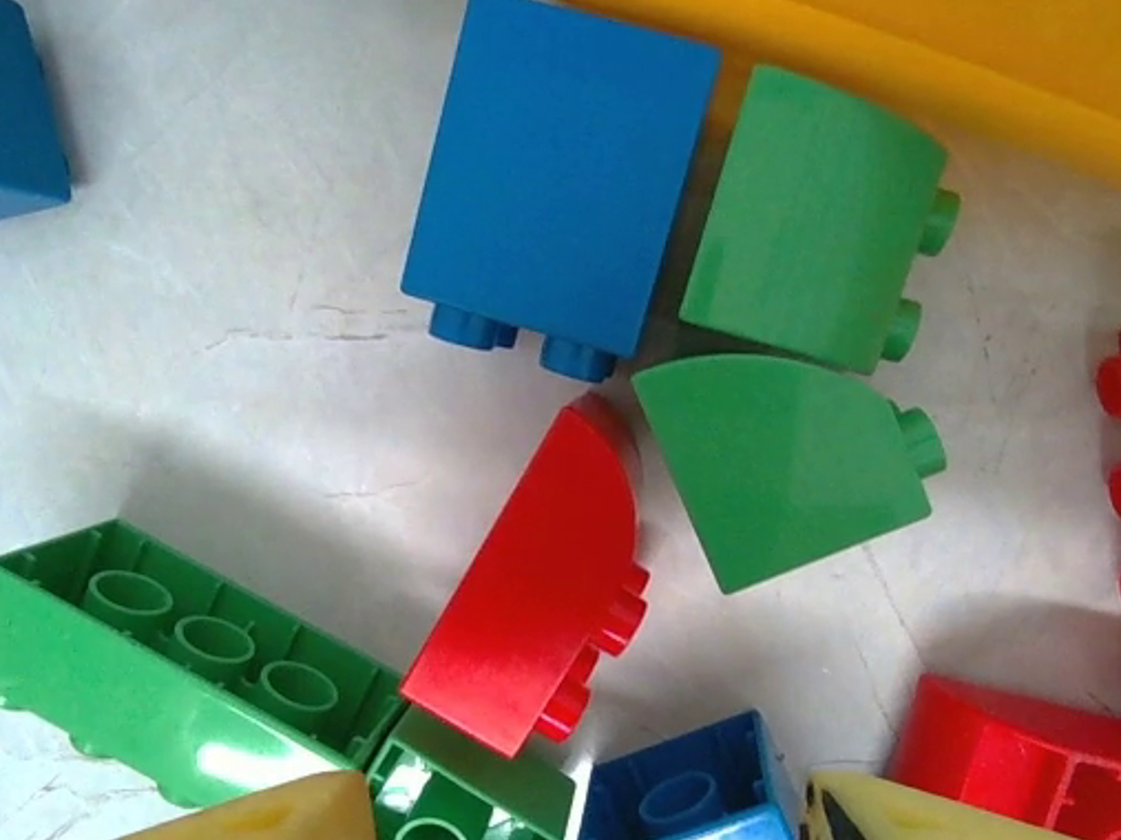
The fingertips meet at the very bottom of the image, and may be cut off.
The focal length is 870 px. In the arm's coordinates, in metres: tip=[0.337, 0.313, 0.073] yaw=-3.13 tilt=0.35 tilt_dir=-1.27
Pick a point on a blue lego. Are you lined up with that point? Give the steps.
Blue lego: at (573, 111)
Going straight down, the gripper lands at: (608, 698)
Gap right in the image ≈ -0.002 m
Gap up in the image ≈ 0.079 m
Image right, in the arm's axes = (cos(yaw), sin(yaw)) = (cos(-3.13), sin(-3.13)) = (-1.000, -0.012)
Image up, in the arm's axes = (-sin(yaw), cos(yaw)) = (0.012, -1.000)
Move = gap right × image right + gap up × image up = -0.002 × (-1.000, -0.012) + 0.079 × (0.012, -1.000) = (0.003, -0.079) m
Target = tip + move = (0.337, 0.313) + (0.003, -0.079) = (0.340, 0.234) m
Length of the move = √(0.003² + (-0.079)²) = 0.079 m
Lined up (within 0.02 m)? 0.079 ≥ 0.02, so no
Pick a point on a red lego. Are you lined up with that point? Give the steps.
Red lego: at (545, 602)
Going straight down, the gripper lands at: (608, 698)
Gap right in the image ≈ -0.007 m
Gap up in the image ≈ 0.016 m
Image right, in the arm's axes = (cos(yaw), sin(yaw)) = (cos(-3.13), sin(-3.13)) = (-1.000, -0.012)
Image up, in the arm's axes = (-sin(yaw), cos(yaw)) = (0.012, -1.000)
Move = gap right × image right + gap up × image up = -0.007 × (-1.000, -0.012) + 0.016 × (0.012, -1.000) = (0.007, -0.016) m
Target = tip + move = (0.337, 0.313) + (0.007, -0.016) = (0.344, 0.297) m
Length of the move = √(0.007² + (-0.016)²) = 0.017 m
Lined up (within 0.02 m)? 0.017 < 0.02, so yes
